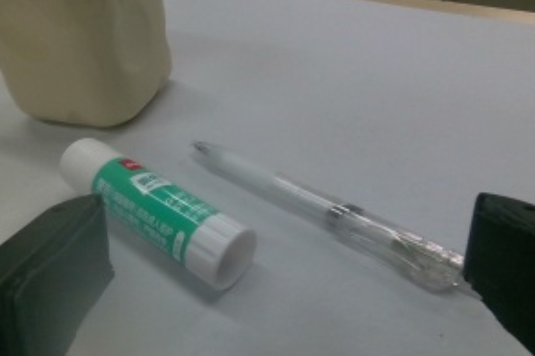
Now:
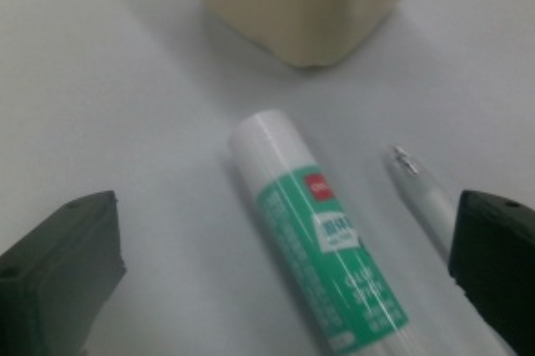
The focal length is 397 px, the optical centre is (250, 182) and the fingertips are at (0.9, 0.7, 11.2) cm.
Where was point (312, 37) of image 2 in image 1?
[104, 95]
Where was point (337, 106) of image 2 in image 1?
[147, 140]
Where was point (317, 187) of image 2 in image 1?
[130, 165]
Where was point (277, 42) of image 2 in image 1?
[84, 110]
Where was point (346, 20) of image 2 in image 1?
[124, 76]
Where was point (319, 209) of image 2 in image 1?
[133, 174]
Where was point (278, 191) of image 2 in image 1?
[101, 177]
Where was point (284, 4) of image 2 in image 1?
[75, 75]
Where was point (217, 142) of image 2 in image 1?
[57, 188]
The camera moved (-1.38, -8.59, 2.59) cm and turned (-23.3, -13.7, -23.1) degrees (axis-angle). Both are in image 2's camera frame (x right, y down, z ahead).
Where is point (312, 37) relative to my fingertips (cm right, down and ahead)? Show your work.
Same point in image 1: (104, 95)
Lens distortion: small
With the camera's turn undone = (104, 95) rotated by (23.3, 13.7, 23.1) degrees = (272, -133)
Disparity in y = -133 - 37 = -170 px
Pixels from centre = -133 - 182 = -315 px
Depth = (focal length · move down - pixels from centre · move ahead) / disparity = (397 · (-8.59) - (-315) · 2.59) / (-170) = (-3410.23 - (-815.85)) / (-170) = -2594.38 / (-170) = 15.3 cm
Right of the camera = (x - centre x) · depth / focal length = (312 - 250) · 15.3 / 397 = 2.4 cm
Down from the camera = (y - centre y) · depth / focal length = (37 - 182) · 15.3 / 397 = -5.6 cm
Offset = (right, down, depth) - fingertips = (2.4, -5.6, 15.3) - (0.9, 0.7, 11.2) = (1.5, -6.3, 4.1) cm
Would closing now pinch that exact spot? no
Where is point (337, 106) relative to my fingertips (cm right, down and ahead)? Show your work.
Same point in image 1: (147, 140)
Lens distortion: small
With the camera's turn undone = (147, 140) rotated by (23.3, 13.7, 23.1) degrees = (298, -57)
Disparity in y = -57 - 106 = -163 px
Pixels from centre = -57 - 182 = -239 px
Depth = (focal length · move down - pixels from centre · move ahead) / disparity = (397 · (-8.59) - (-239) · 2.59) / (-163) = (-3410.23 - (-619.01)) / (-163) = -2791.22 / (-163) = 17.1 cm
Right of the camera = (x - centre x) · depth / focal length = (337 - 250) · 17.1 / 397 = 3.7 cm
Down from the camera = (y - centre y) · depth / focal length = (106 - 182) · 17.1 / 397 = -3.3 cm
Offset = (right, down, depth) - fingertips = (3.7, -3.3, 17.1) - (0.9, 0.7, 11.2) = (2.8, -4.0, 5.9) cm
Would closing now pinch that exact spot? no
